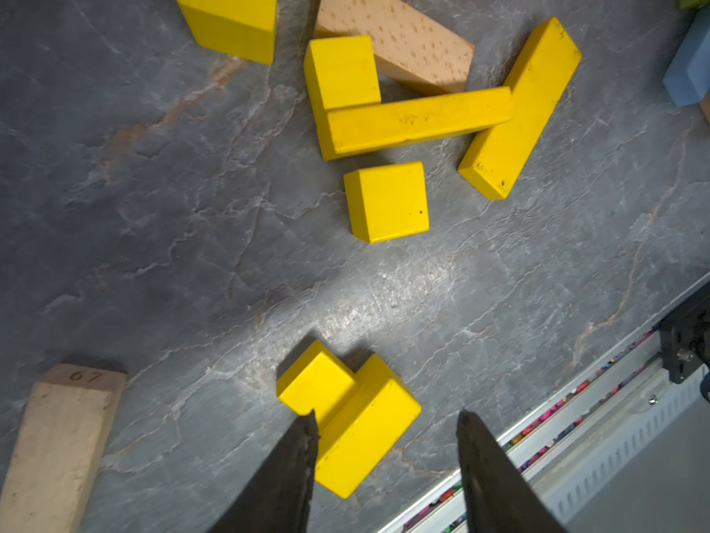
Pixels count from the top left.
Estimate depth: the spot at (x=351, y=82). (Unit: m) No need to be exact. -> ~0.12m
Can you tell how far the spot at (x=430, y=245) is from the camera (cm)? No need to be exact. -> ~17cm
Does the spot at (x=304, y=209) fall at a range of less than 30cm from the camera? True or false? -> true
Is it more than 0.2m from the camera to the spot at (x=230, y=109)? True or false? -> false
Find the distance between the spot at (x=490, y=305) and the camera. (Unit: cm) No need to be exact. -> ~19cm
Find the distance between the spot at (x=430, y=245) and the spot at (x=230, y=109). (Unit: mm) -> ~119mm
